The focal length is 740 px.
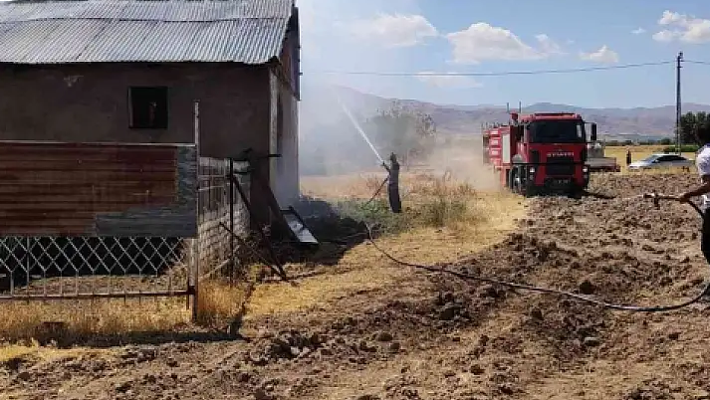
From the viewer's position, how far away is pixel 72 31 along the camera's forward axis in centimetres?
1607

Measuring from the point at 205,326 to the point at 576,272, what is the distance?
5113 mm

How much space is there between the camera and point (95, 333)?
278 inches

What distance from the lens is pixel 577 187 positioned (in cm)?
2416

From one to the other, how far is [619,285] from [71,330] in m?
6.26

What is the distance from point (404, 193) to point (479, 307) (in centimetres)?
1703

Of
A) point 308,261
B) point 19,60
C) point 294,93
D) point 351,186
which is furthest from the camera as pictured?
point 351,186

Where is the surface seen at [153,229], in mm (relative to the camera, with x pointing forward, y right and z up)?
(7666, -2097, -305)

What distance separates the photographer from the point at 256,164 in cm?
1372

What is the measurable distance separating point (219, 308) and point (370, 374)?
2361 millimetres

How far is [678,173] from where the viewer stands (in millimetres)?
39935

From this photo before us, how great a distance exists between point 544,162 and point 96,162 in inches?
721

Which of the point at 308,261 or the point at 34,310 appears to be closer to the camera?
the point at 34,310

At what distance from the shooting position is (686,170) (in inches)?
1665

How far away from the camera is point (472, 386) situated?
17.9 feet

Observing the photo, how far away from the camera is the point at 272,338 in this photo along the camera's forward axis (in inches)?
262

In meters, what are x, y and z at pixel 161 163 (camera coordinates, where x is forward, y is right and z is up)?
(7.66, -2.01, 0.38)

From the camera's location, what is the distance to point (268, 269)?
10907 millimetres

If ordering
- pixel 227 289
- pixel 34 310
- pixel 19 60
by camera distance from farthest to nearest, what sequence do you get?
pixel 19 60 → pixel 227 289 → pixel 34 310

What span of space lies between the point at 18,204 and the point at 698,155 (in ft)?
23.1

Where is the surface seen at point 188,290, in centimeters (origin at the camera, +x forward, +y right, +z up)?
(757, -171, -92)
